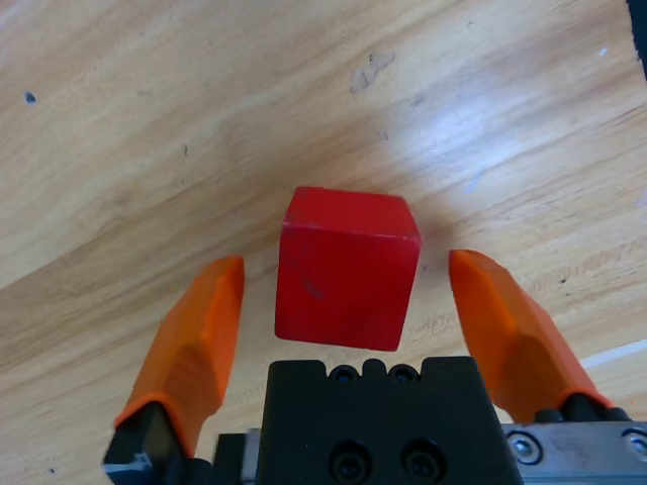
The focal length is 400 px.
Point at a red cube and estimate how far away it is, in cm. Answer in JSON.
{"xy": [346, 267], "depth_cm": 11.5}
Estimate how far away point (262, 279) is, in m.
0.165
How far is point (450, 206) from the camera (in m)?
0.147
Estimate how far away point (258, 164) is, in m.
0.146
